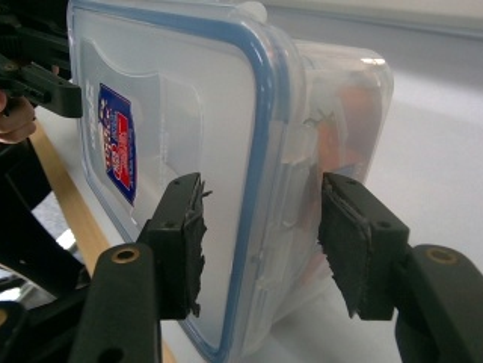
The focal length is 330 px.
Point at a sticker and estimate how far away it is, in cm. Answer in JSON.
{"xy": [115, 105], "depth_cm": 20.0}
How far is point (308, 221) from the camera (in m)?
0.11
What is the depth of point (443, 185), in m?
0.17
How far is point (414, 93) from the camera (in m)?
0.21
